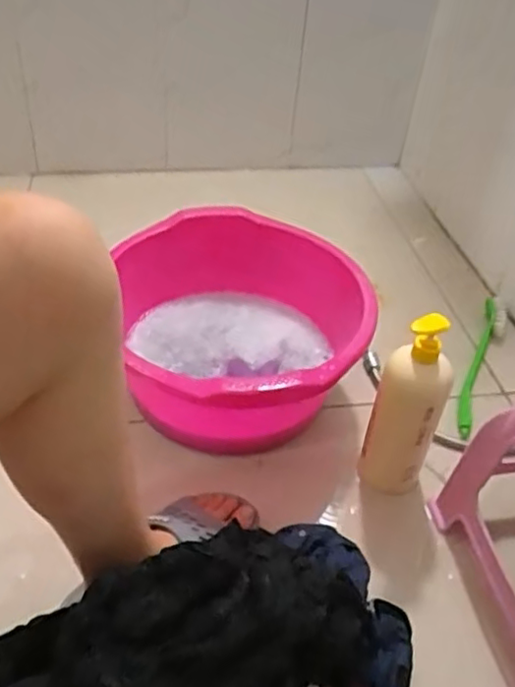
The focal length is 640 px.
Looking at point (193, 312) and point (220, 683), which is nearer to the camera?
point (220, 683)

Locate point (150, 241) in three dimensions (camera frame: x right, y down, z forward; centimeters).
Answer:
(-18.5, -17.7, 109.8)

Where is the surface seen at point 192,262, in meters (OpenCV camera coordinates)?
(-0.113, -0.140, 1.097)

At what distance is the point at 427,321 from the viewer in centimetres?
71.8

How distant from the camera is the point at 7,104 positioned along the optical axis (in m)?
1.574

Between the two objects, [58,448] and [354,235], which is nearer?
[58,448]

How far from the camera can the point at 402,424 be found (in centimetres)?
80.6

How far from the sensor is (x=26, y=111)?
1.587 meters

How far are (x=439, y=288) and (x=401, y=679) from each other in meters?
0.772

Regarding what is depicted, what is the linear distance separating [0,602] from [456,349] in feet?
2.474

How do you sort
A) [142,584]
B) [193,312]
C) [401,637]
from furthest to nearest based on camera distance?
[193,312], [401,637], [142,584]

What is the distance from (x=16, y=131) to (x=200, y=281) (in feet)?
2.794

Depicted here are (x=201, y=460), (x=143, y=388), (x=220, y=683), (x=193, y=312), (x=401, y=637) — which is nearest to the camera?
(x=220, y=683)

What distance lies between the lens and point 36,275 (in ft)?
1.325

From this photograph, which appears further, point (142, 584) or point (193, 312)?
point (193, 312)

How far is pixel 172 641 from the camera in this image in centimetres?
51.1

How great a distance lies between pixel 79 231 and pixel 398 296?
0.967 m

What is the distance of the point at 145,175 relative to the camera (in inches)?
62.15

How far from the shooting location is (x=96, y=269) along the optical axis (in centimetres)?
43.2

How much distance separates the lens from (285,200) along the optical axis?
1516 mm

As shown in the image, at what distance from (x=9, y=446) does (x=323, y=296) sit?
60.6 cm

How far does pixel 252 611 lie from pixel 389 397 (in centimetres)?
36.2

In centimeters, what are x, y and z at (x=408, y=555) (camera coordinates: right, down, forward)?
(19.1, 26.8, 82.9)
